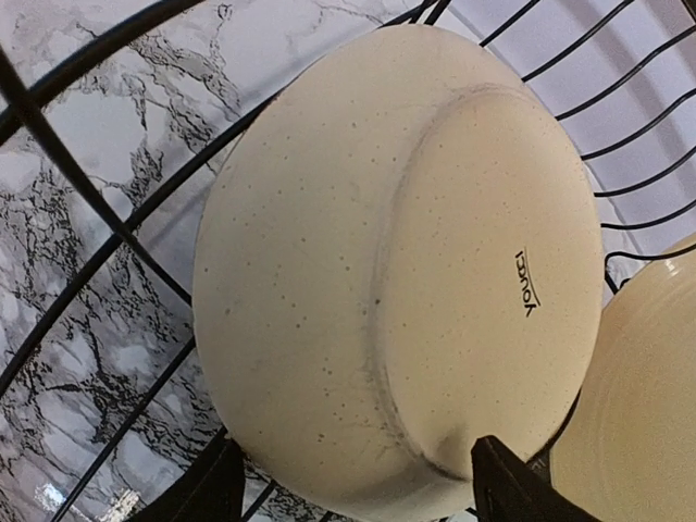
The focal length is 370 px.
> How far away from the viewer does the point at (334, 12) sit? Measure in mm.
Estimated at 182 millimeters.
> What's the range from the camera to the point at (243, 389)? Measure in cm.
I'd say 8.2 centimeters.
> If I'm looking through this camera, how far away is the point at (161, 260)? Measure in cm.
Roughly 12.9 centimeters.
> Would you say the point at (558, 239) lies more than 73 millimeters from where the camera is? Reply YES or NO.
YES
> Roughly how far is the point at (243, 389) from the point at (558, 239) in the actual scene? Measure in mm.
They're about 120 millimeters apart.
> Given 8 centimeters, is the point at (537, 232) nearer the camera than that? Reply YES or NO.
NO
